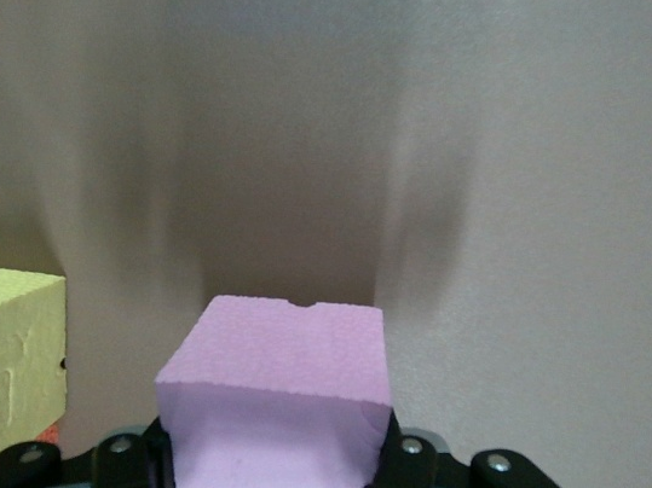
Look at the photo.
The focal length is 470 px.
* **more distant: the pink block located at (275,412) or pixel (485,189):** pixel (485,189)
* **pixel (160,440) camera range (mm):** 120
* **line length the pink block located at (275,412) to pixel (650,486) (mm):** 169
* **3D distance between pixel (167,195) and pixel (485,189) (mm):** 119
